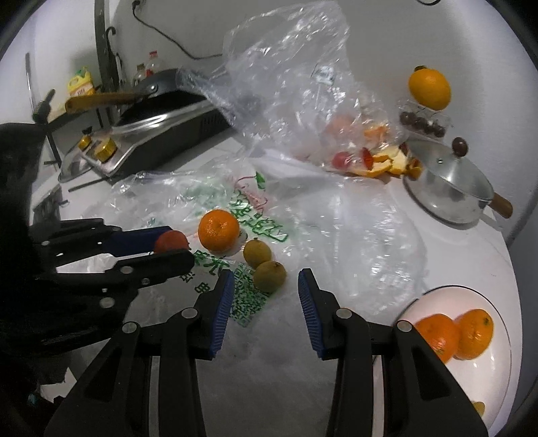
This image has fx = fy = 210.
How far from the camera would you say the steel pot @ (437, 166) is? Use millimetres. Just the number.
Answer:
193
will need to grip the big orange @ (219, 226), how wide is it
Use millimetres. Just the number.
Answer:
38
